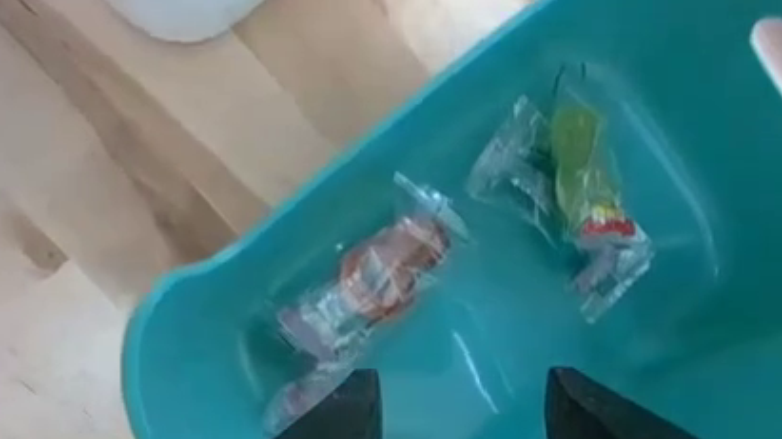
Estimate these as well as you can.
Compared with the jaws, is the teal bin at (579, 301) on the left or the right?
=> right
